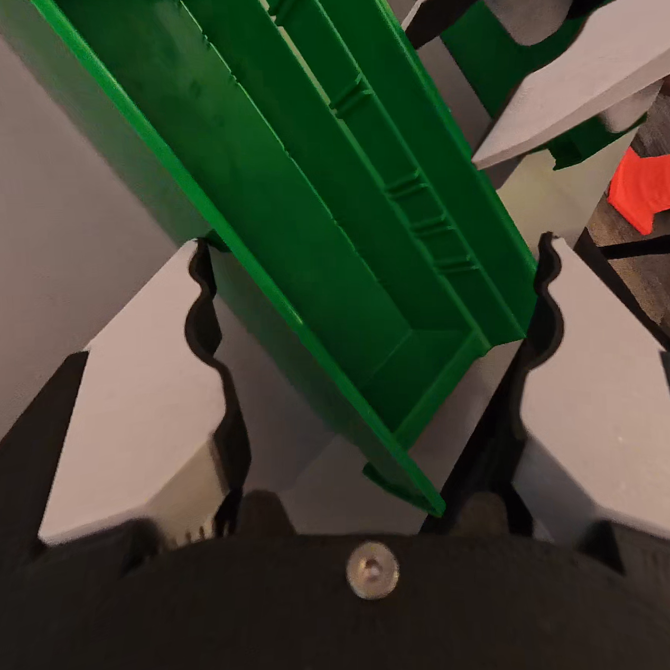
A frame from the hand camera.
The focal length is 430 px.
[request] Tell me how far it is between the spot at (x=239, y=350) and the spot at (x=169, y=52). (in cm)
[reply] I'd say 15.1 centimetres.
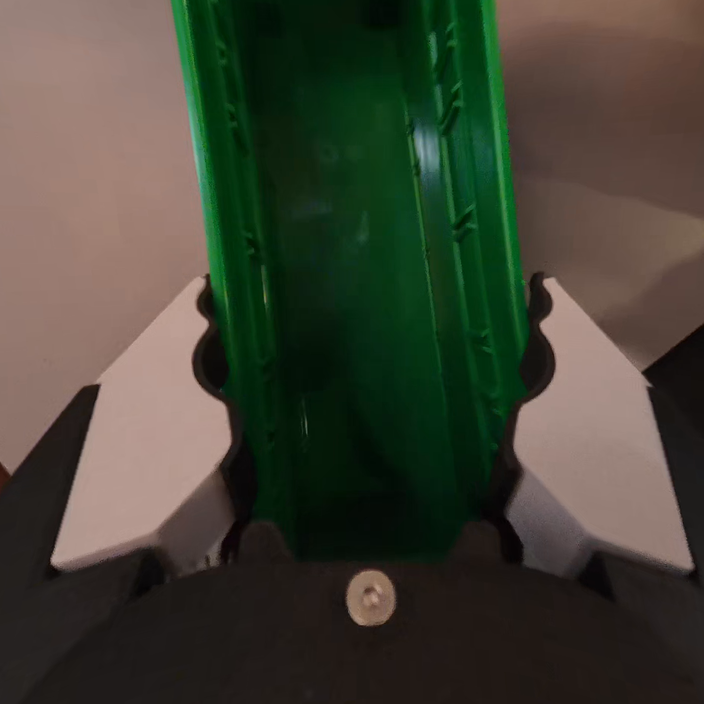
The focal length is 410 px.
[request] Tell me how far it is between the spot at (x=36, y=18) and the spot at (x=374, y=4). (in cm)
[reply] I'd say 21.5 centimetres.
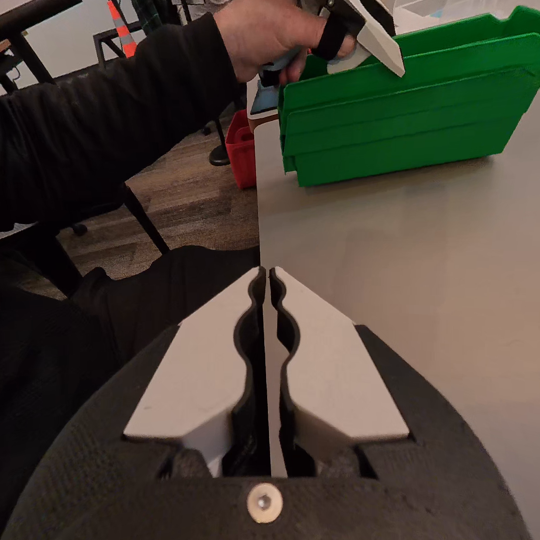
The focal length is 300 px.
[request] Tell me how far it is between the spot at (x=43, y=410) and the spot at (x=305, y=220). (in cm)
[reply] I'd say 35.2 centimetres.
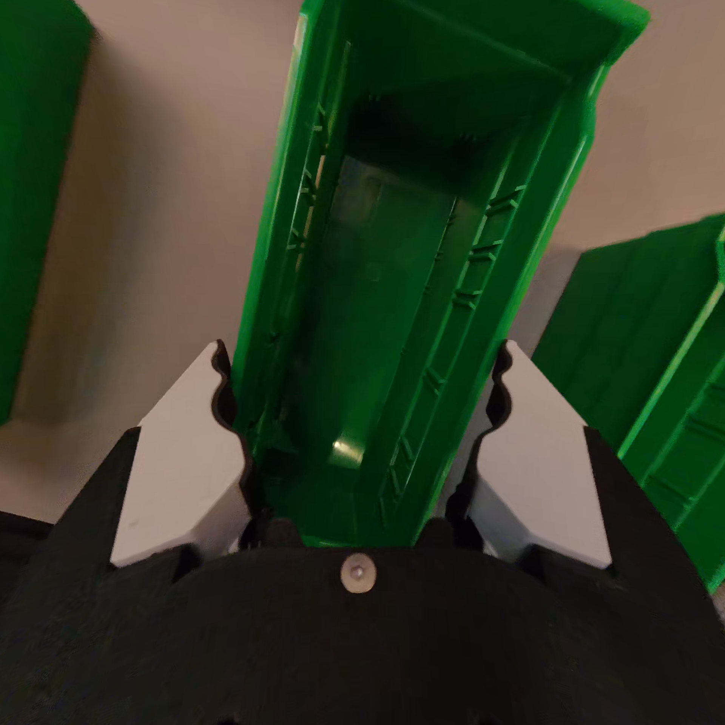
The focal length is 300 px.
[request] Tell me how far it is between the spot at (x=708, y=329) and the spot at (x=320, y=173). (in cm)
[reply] I'd say 26.2 centimetres.
